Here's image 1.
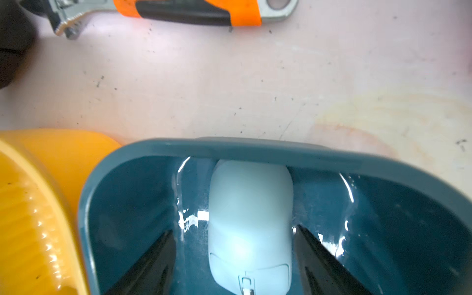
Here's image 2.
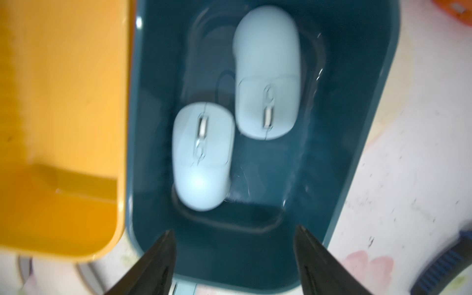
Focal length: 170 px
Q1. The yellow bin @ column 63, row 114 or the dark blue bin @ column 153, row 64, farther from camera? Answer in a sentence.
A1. From the camera's viewpoint, the farther of the yellow bin @ column 63, row 114 and the dark blue bin @ column 153, row 64 is the yellow bin.

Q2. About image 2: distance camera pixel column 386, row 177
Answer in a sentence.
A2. The camera is separated from pixel column 386, row 177 by 18.7 cm.

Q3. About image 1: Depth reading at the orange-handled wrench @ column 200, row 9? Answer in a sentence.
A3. From where the picture was taken, the orange-handled wrench @ column 200, row 9 is about 9.5 cm away.

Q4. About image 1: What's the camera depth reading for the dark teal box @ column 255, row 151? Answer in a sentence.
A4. The dark teal box @ column 255, row 151 appears at a camera distance of 5.5 cm.

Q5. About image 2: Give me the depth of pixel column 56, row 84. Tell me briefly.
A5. The depth of pixel column 56, row 84 is 17.5 cm.

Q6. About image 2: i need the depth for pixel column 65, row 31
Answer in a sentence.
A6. Along the camera's viewing axis, pixel column 65, row 31 is 16.4 cm out.

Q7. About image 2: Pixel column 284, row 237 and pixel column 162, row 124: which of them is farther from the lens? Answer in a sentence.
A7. Comparing pixel column 284, row 237 with pixel column 162, row 124, the object at greater depth is pixel column 284, row 237.

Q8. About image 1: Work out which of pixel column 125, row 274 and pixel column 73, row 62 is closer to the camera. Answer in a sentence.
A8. Of pixel column 125, row 274 and pixel column 73, row 62, nearest the camera position is pixel column 125, row 274.

